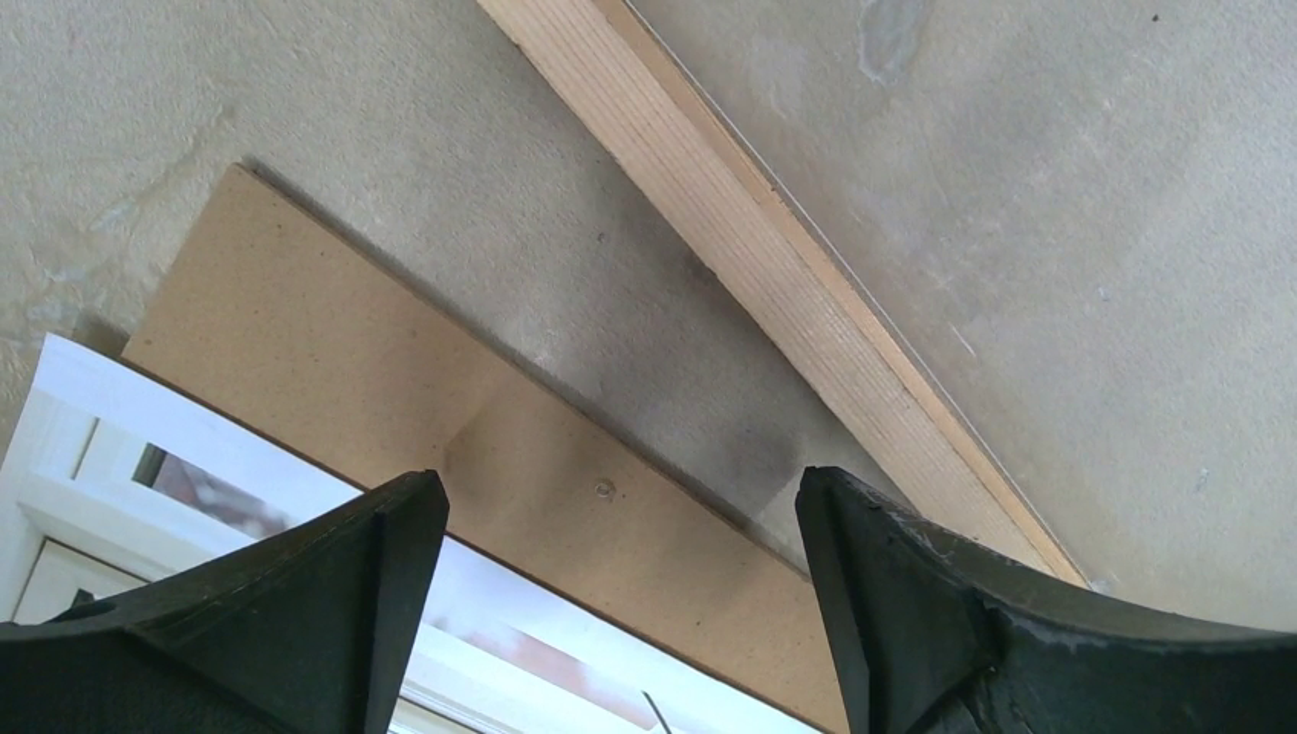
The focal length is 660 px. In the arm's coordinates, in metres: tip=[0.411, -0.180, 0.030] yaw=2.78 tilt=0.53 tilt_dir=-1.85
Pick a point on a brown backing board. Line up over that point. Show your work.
Brown backing board: at (597, 54)
Where the gripper would land: (627, 464)
Error right in the image ≈ -0.004 m
Error up in the image ≈ 0.088 m
Image right, in the arm's axes = (cos(yaw), sin(yaw)) = (cos(2.78), sin(2.78)) = (-0.935, 0.354)
Image up, in the arm's axes = (-sin(yaw), cos(yaw)) = (-0.354, -0.935)
Move = error right × image right + error up × image up = -0.004 × (-0.935, 0.354) + 0.088 × (-0.354, -0.935) = (-0.027, -0.084) m
Goal = tip + move = (0.411, -0.180) + (-0.027, -0.084) = (0.384, -0.264) m
Length of the move = √((-0.027)² + (-0.084)²) = 0.088 m
Lined up before the move (within 0.02 m)? 0.088 ≥ 0.02, so no
